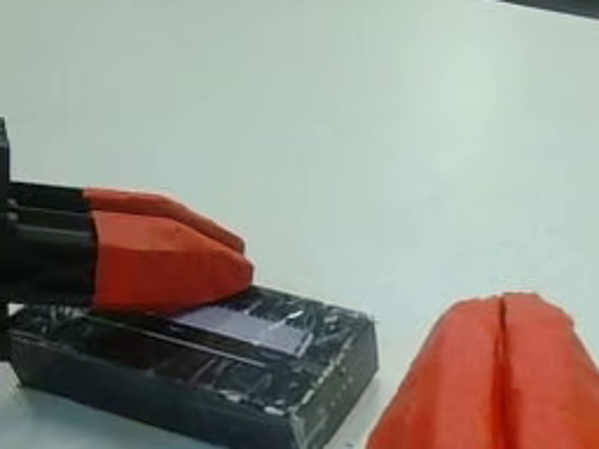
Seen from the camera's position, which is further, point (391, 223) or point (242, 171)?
point (242, 171)

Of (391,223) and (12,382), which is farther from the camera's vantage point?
(391,223)

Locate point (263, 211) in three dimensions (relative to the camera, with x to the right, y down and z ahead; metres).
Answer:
(-0.016, -0.005, 0.363)

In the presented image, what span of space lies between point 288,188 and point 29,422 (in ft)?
0.58

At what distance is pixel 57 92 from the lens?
499 millimetres

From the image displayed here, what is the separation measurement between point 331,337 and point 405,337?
0.05 meters

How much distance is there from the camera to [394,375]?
0.25m

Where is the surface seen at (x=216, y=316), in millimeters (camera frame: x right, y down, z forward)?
(-28, 32, 253)

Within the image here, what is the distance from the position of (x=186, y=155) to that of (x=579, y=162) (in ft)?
0.71

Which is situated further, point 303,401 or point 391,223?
point 391,223

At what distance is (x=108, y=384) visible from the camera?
24.2cm

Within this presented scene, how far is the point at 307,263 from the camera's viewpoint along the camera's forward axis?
0.32 meters

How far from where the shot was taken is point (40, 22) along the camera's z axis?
61.7 centimetres

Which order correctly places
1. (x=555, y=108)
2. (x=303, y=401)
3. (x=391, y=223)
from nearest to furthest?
1. (x=303, y=401)
2. (x=391, y=223)
3. (x=555, y=108)

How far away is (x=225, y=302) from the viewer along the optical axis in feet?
0.85

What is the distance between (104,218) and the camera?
0.770 feet

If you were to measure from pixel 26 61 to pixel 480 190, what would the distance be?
32.4cm

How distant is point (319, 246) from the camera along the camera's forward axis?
33.2 cm

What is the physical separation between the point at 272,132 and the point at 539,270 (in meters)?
0.19

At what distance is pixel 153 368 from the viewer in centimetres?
23.3

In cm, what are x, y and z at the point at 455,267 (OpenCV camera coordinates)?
(6.7, 1.7, 31.1)

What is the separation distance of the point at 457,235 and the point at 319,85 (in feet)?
0.66

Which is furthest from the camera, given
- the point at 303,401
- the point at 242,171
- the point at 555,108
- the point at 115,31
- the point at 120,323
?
the point at 115,31
